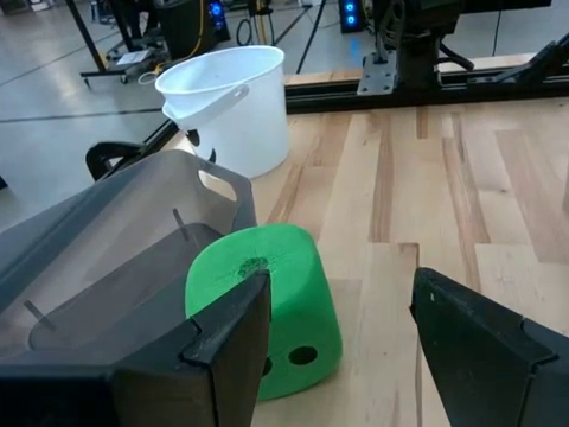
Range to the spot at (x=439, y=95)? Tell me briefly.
I'd say 0.505 m.
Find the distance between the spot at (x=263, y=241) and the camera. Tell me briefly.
Roughly 0.232 m from the viewpoint.
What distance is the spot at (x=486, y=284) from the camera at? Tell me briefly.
Maybe 0.268 m.
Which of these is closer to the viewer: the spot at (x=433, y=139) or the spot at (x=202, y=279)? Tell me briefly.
The spot at (x=202, y=279) is the nearer one.
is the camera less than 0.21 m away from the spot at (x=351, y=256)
No.
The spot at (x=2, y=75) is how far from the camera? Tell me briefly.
That's 4.461 m.
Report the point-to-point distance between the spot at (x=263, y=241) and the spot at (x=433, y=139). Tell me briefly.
Roughly 0.301 m.
